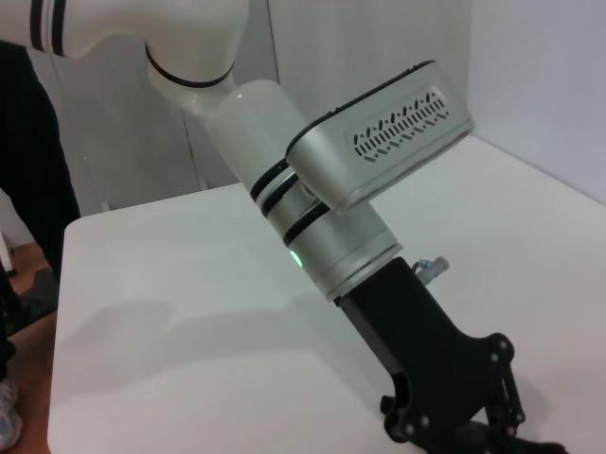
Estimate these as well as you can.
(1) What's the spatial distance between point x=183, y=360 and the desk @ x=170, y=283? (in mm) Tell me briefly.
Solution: About 124 millimetres.
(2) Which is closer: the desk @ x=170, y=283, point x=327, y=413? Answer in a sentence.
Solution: Pretty sure it's point x=327, y=413.
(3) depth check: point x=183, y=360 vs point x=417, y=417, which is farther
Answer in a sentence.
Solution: Point x=183, y=360, it's more distant.
